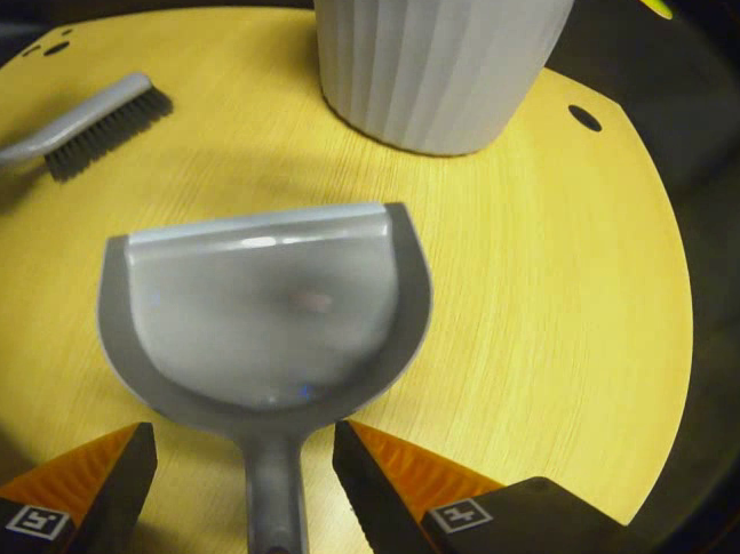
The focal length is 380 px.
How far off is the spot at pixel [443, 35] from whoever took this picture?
The spot at pixel [443, 35] sits about 17.8 centimetres away.
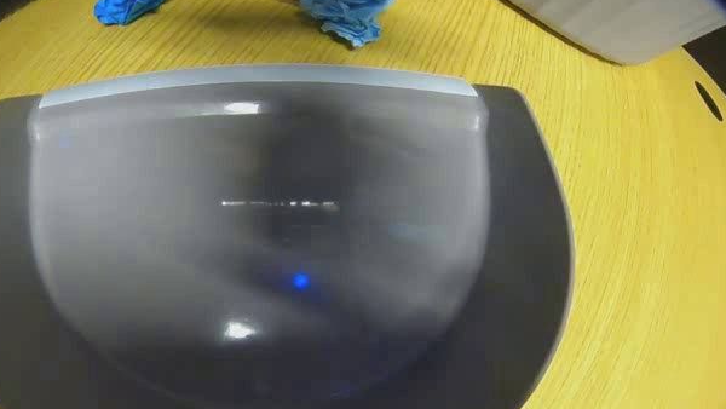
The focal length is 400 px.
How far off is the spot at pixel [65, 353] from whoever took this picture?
The spot at pixel [65, 353] sits about 10.2 centimetres away.
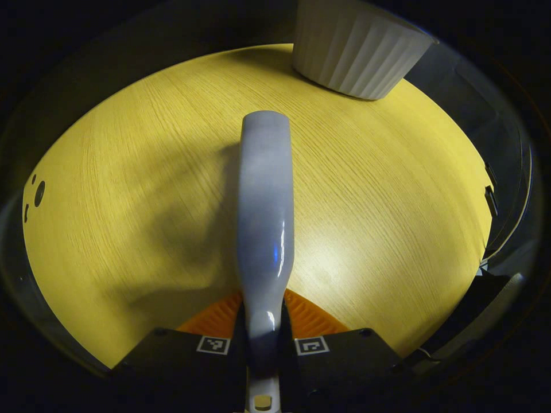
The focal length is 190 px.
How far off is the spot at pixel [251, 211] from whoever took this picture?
The spot at pixel [251, 211] sits about 10.0 centimetres away.
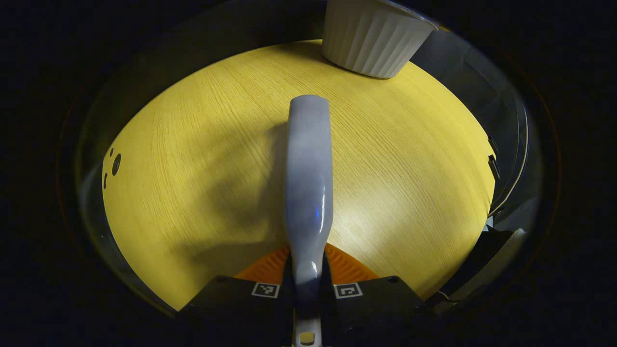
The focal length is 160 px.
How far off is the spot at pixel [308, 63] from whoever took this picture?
The spot at pixel [308, 63] sits about 22.4 centimetres away.
